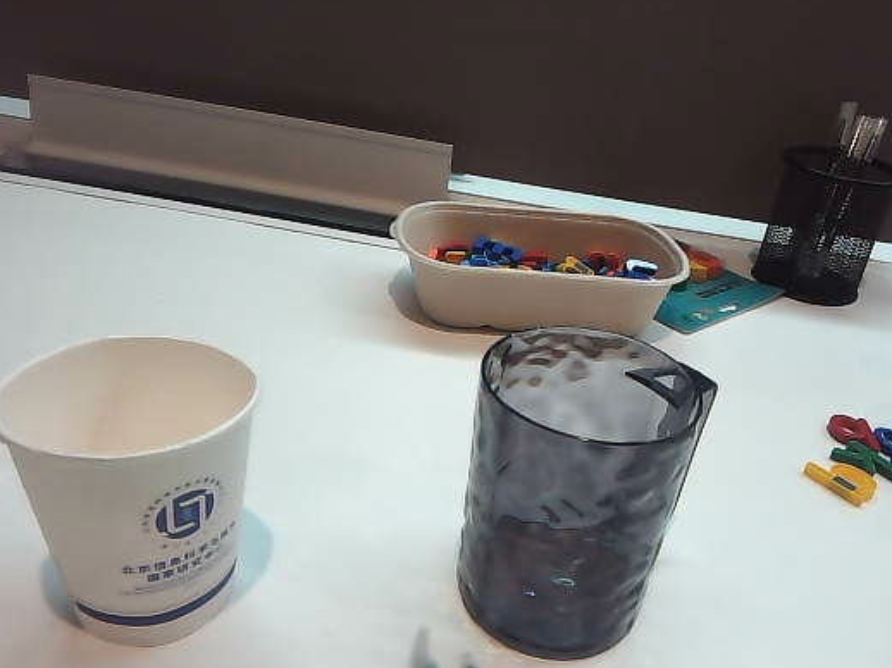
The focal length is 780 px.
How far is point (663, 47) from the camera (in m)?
0.621
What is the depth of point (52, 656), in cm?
25.5
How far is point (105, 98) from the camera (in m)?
0.659
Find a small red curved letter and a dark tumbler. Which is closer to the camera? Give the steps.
Small red curved letter: pixel (851, 429), depth ≈ 43.9 cm
Dark tumbler: pixel (581, 488), depth ≈ 24.0 cm
Compare the depths: 24.0 < 43.9
Closer: dark tumbler
